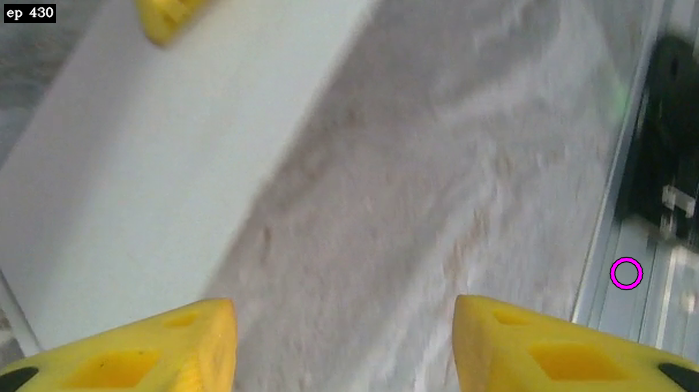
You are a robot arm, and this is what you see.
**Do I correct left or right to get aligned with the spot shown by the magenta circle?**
right

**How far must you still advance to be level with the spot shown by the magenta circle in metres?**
0.180 m

